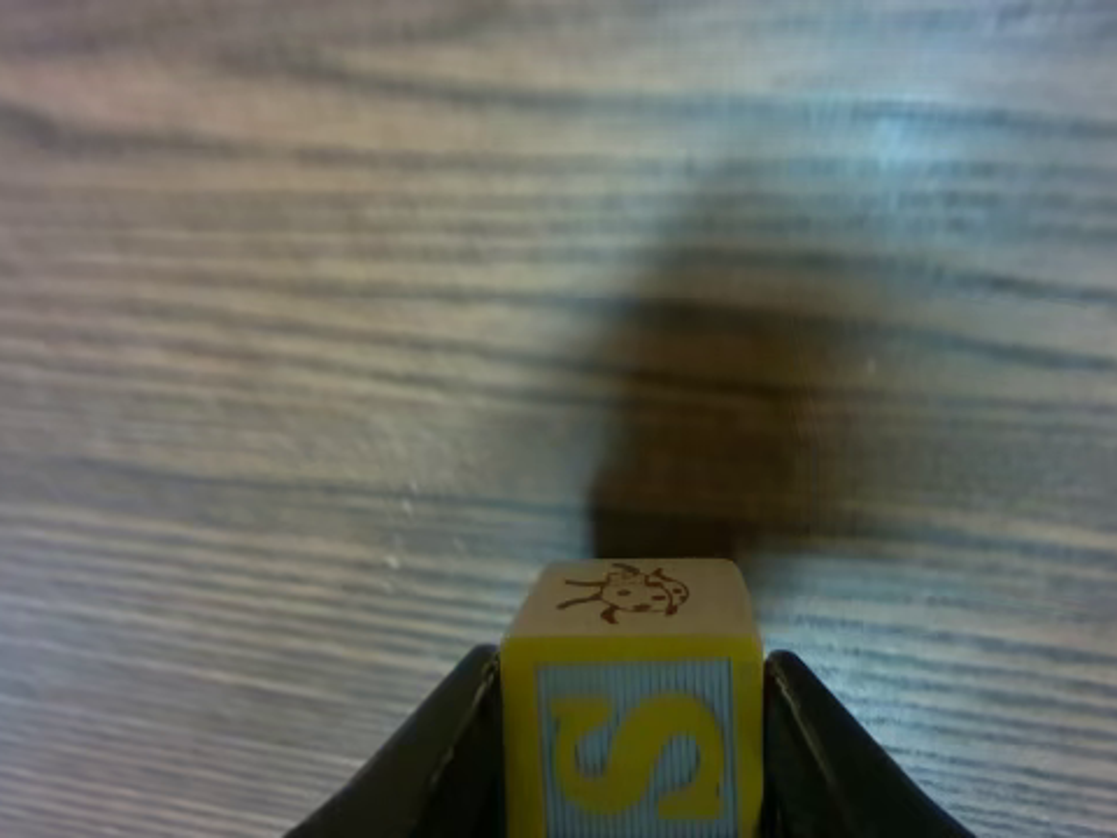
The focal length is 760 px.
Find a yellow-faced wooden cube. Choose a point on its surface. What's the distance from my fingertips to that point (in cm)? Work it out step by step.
Where the fingertips would meet: at (631, 693), depth ~ 9.5 cm
Yellow-faced wooden cube: at (631, 652), depth ~ 8.4 cm
Forward = object depth - fingertip depth = 8.4 - 9.5 = -1.1 cm
Right of the fingertips ~ 0.0 cm
Down from the fingertips ~ -0.8 cm
Straight-line distance = sqrt(forward**2 + right**2 + down**2) = sqrt((-1.1)**2 + 0.0**2 + (-0.8)**2) = 1.4 cm
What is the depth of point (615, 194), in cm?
11.7
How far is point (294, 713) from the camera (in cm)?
14.5
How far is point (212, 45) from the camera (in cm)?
12.6
